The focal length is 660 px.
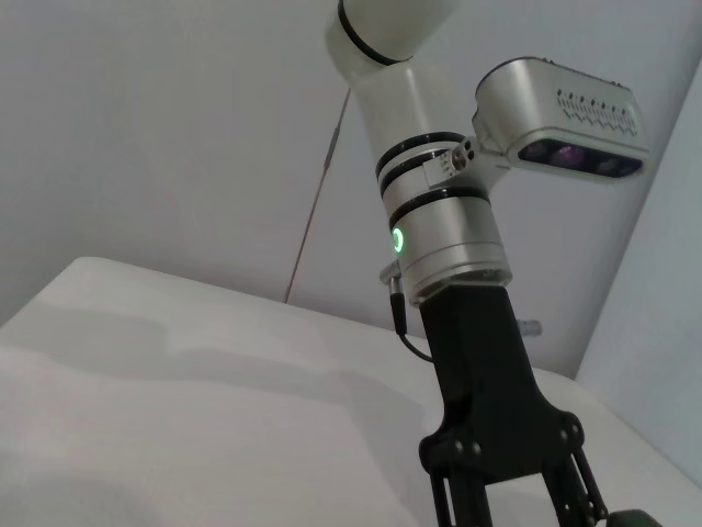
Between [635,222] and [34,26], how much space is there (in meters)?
0.66

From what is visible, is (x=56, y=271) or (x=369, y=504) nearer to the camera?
(x=369, y=504)

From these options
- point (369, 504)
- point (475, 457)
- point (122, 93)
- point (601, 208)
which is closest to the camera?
point (475, 457)

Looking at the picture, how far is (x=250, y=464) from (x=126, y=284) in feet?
0.94

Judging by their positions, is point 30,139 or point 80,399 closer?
point 80,399

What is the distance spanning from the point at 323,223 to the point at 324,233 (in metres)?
0.01

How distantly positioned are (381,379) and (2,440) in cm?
33.2

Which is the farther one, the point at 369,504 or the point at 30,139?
the point at 30,139

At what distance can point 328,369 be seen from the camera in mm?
591

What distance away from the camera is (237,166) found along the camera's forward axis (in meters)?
0.69

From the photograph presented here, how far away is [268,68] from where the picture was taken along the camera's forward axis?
669mm

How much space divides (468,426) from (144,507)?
6.68 inches

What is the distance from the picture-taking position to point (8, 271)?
69.2 cm

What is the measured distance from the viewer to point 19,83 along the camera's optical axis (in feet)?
2.10

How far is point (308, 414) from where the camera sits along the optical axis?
497 millimetres

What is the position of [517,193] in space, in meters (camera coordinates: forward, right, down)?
(0.749, 0.179, -0.081)

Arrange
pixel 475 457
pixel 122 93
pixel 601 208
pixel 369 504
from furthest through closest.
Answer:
pixel 601 208 > pixel 122 93 > pixel 369 504 > pixel 475 457

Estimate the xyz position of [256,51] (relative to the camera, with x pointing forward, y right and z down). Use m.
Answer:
(0.662, -0.101, -0.213)

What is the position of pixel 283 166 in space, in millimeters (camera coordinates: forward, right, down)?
(701, -79, -105)

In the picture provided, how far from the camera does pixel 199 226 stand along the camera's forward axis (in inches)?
27.87

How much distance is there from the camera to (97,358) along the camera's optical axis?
47.4 centimetres

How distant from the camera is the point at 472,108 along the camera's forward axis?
2.332 ft

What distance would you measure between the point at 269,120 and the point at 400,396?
0.31 m
